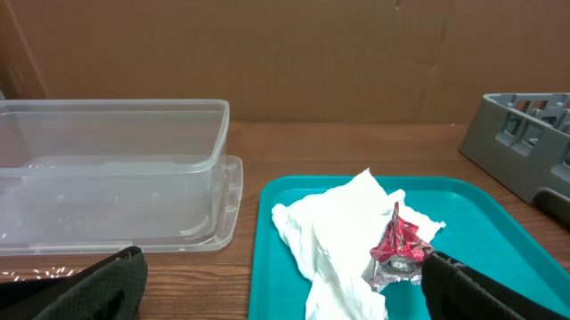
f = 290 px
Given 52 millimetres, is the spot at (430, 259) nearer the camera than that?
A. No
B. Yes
A
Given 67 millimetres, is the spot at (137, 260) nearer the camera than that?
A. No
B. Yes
A
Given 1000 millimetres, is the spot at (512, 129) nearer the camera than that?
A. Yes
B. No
A
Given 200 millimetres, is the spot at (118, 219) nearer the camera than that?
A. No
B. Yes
A
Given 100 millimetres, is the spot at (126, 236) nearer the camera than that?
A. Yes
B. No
B
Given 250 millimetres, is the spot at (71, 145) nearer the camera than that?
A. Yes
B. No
B
